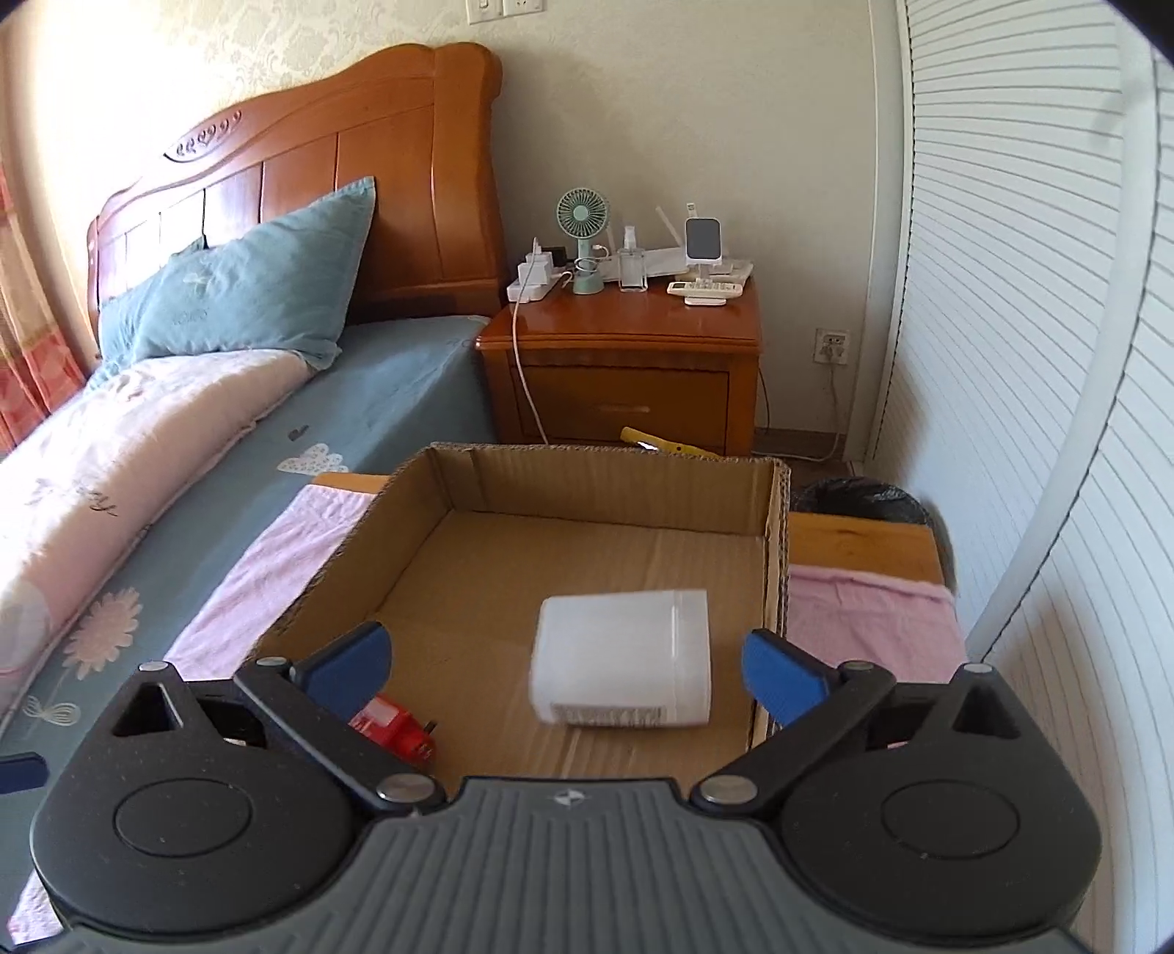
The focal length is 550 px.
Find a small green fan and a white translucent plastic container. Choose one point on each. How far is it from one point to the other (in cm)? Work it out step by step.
Small green fan: pixel (580, 210), depth ~ 92.6 cm
White translucent plastic container: pixel (625, 660), depth ~ 24.0 cm
Difference in the image plane ~ 62.2 cm
Depth difference = 92.6 - 24.0 = 68.6 cm
Distance = sqrt(difference in the image plane**2 + depth difference**2) = sqrt(62.2**2 + 68.6**2) = 92.6 cm
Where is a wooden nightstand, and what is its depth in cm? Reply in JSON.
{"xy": [613, 359], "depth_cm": 86.4}
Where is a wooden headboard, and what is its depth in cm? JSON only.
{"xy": [405, 117], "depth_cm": 88.7}
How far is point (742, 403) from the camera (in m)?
0.87
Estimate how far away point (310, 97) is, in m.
0.91
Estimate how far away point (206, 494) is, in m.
0.67
